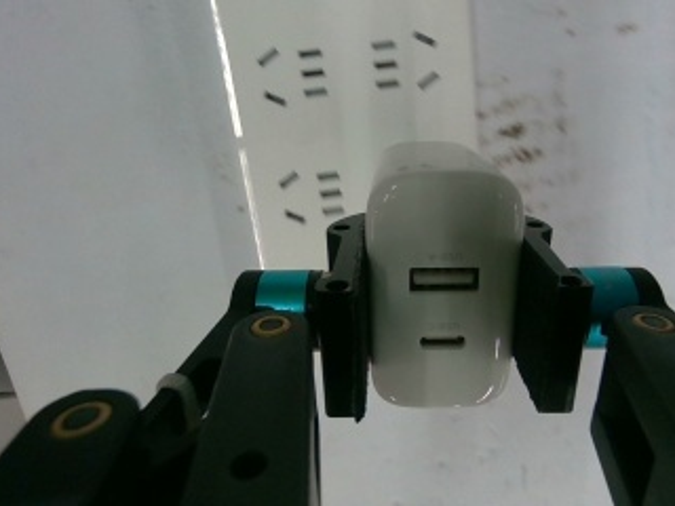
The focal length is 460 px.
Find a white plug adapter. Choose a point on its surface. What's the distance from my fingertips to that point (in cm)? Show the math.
Where the fingertips would meet: at (425, 279), depth ≈ 11.2 cm
White plug adapter: at (444, 222), depth ≈ 9.2 cm
Ahead = object depth − fingertip depth = 9.2 − 11.2 = -2.0 cm
Right of the fingertips ≈ 0.2 cm
Down from the fingertips ≈ -1.3 cm
Straight-line distance = √(ahead² + right² + down²) = √((-2.0)² + 0.2² + (-1.3)²) = 2.4 cm
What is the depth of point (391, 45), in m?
0.156
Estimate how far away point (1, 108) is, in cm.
18.2
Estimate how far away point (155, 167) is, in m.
0.190
